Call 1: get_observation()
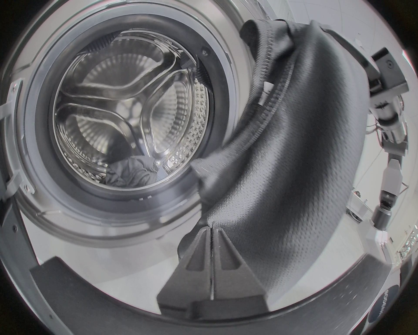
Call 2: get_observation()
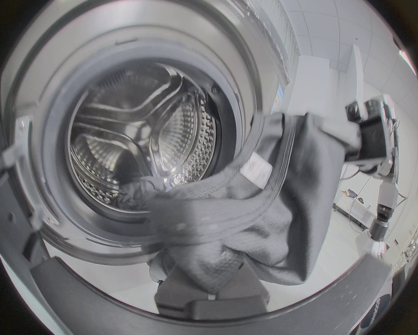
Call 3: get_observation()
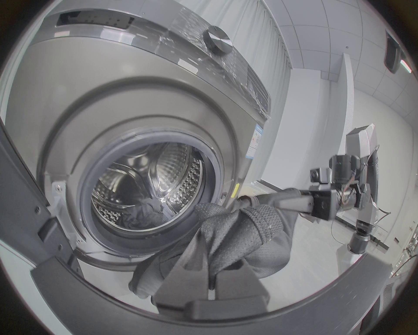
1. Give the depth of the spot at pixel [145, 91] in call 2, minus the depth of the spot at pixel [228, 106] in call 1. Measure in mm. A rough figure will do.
101
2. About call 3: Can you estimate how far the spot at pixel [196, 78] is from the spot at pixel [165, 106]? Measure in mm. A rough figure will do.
67
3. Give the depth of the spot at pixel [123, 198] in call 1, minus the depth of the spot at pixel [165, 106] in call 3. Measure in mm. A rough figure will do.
47
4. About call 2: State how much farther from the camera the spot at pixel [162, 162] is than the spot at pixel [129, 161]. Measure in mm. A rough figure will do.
97
